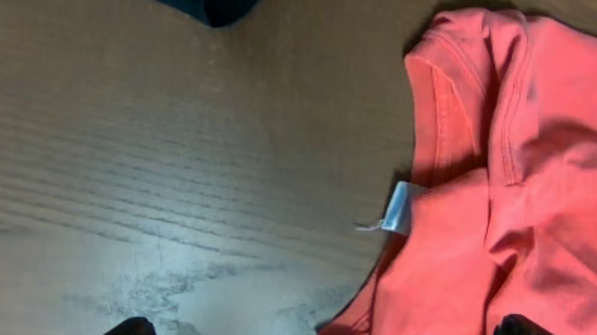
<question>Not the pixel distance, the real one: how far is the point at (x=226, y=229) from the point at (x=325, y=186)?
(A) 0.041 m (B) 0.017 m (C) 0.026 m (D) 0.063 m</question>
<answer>(D)</answer>
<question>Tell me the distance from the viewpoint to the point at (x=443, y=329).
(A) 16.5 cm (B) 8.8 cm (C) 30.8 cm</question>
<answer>(C)</answer>
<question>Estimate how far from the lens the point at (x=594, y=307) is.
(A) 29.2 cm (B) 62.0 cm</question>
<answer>(A)</answer>
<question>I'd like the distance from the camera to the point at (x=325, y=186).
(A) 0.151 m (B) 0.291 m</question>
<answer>(B)</answer>
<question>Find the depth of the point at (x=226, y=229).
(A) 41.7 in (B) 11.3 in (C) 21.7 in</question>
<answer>(B)</answer>
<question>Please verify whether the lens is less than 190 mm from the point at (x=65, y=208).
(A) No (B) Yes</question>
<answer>(A)</answer>
